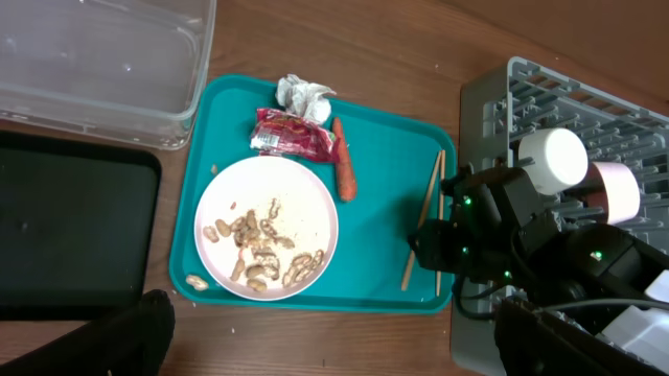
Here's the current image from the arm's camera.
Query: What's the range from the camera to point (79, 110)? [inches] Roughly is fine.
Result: about 14 inches
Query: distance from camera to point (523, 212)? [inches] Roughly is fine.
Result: about 13 inches
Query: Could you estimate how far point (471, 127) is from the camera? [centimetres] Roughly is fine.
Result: about 59 centimetres
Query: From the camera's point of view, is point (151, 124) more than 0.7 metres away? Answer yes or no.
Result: no
